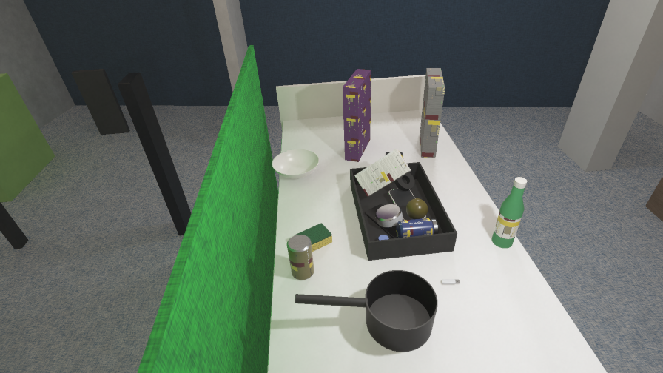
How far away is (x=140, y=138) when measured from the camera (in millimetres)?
1937

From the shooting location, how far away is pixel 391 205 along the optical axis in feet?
4.028

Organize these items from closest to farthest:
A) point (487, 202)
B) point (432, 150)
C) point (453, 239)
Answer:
point (453, 239)
point (487, 202)
point (432, 150)

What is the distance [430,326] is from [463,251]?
1.104 ft

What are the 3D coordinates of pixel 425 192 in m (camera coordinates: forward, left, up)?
(1.340, -0.333, -0.022)

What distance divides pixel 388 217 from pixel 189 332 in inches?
27.57

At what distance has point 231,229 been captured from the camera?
98.6cm

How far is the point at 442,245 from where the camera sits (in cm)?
110.9

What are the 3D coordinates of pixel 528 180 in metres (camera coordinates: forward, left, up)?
(2.629, -1.378, 0.044)

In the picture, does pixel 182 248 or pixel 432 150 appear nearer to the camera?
pixel 182 248

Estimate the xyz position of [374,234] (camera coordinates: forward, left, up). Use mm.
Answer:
(1201, -136, -152)

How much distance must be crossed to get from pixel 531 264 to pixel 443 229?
26.0 centimetres

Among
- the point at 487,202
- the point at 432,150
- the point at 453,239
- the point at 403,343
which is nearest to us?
the point at 403,343

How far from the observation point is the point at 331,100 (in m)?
1.829

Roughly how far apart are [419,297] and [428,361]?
6.33 inches

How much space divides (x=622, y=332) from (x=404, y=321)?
1.395 metres

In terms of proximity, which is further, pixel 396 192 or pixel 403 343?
pixel 396 192

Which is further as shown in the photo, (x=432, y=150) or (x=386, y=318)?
(x=432, y=150)

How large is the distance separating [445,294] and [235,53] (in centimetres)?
226.0

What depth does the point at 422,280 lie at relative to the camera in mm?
940

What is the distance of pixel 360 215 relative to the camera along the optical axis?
118.9 cm

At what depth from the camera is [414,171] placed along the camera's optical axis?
1.404 m

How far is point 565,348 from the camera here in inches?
34.40
